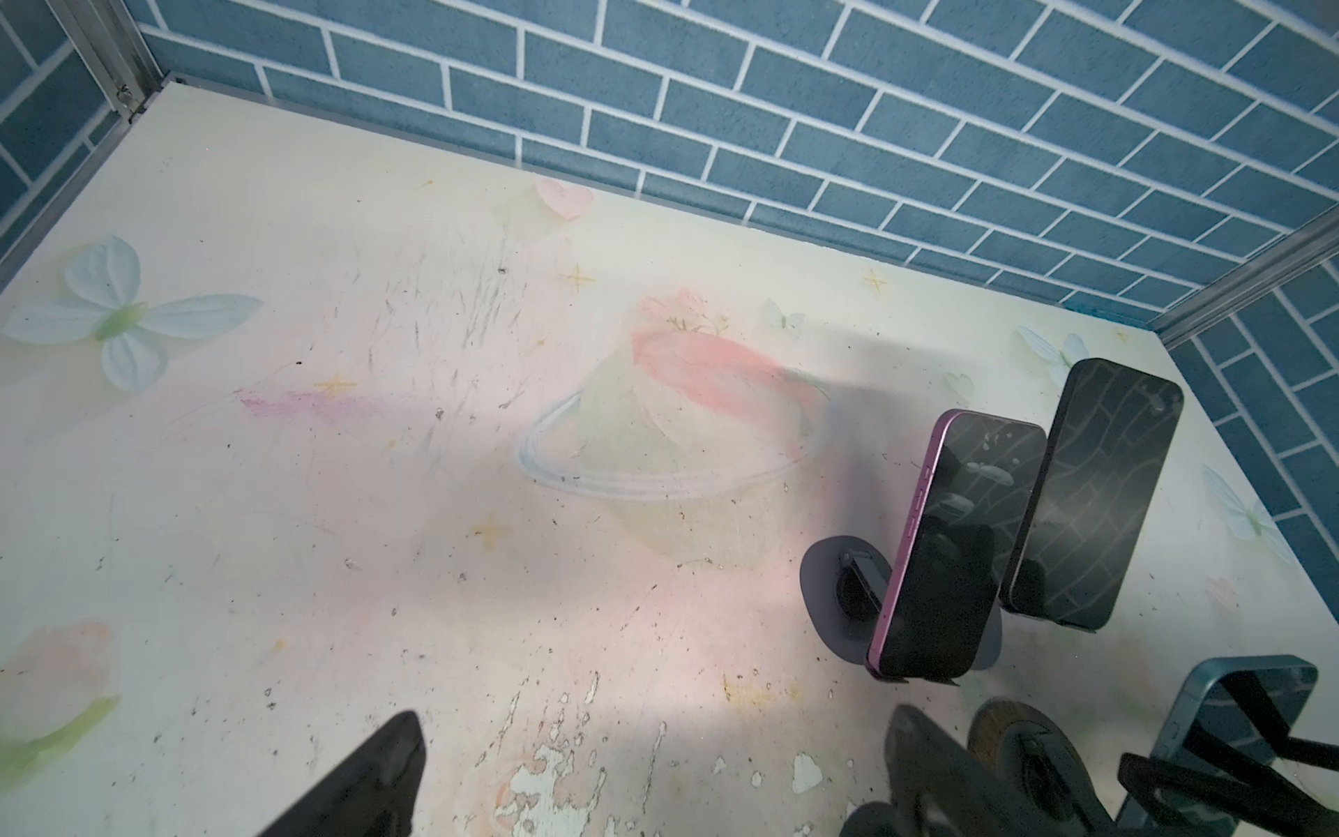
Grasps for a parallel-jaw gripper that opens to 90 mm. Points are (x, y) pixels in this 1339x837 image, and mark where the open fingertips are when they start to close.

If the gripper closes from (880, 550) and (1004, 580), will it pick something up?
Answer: Yes

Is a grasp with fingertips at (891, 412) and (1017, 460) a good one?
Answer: No

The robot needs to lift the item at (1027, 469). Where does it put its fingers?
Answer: [[877, 550], [1008, 572]]

